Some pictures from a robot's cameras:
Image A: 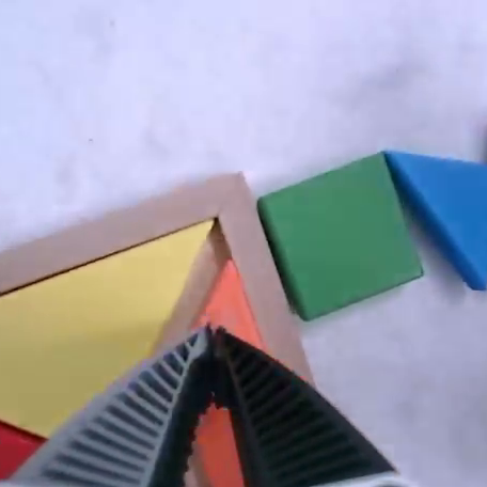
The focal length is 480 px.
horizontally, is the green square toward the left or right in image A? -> Right
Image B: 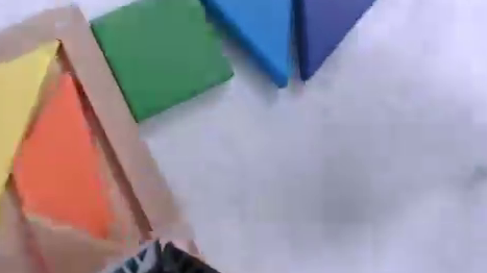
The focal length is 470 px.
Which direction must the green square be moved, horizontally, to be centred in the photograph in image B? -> Right
